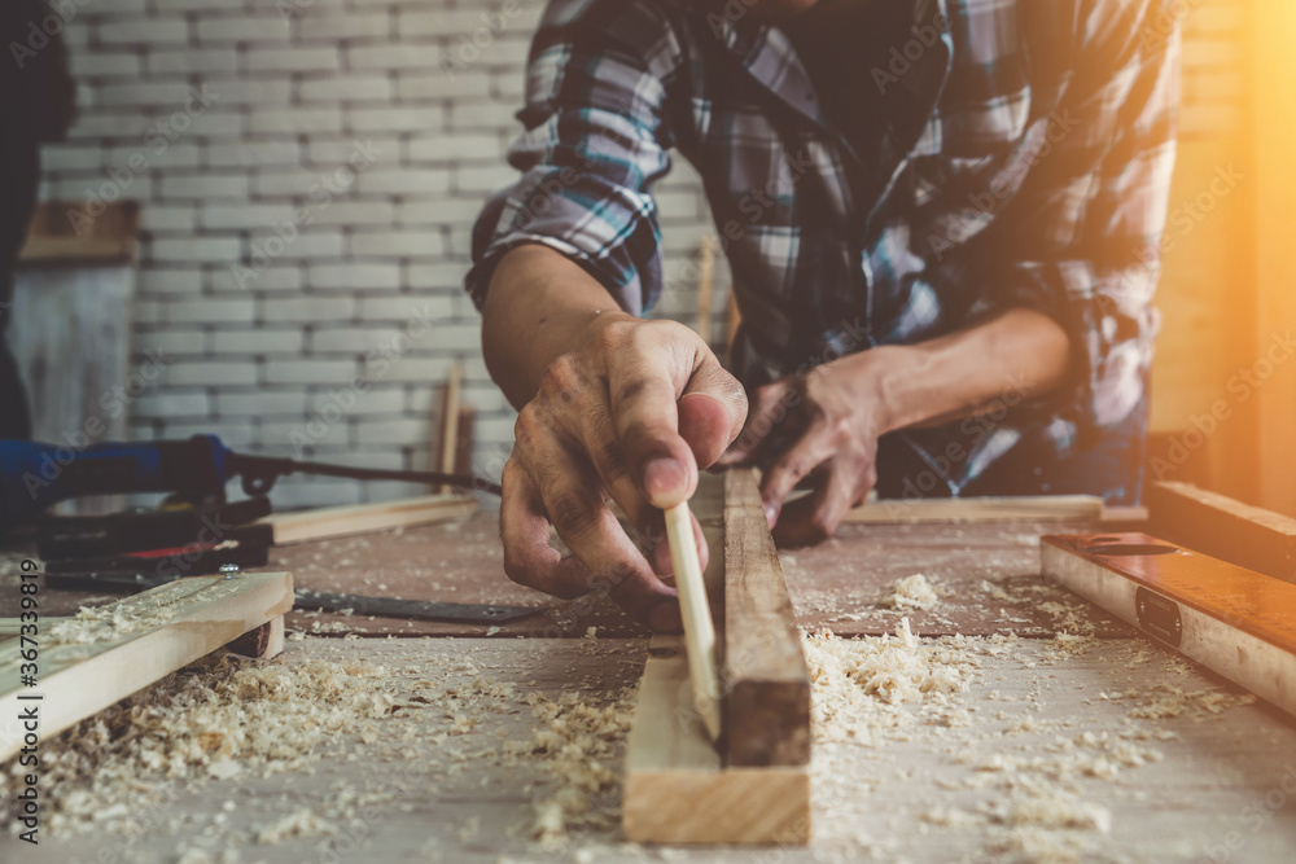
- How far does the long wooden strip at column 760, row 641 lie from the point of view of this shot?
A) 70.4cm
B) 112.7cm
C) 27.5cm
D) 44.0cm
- D) 44.0cm
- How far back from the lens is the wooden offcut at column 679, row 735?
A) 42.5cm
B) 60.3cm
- A) 42.5cm
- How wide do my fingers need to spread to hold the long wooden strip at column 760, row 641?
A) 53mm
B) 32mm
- B) 32mm
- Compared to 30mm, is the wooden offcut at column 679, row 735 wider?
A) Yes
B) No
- A) Yes
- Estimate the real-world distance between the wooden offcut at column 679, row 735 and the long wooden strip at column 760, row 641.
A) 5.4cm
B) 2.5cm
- A) 5.4cm
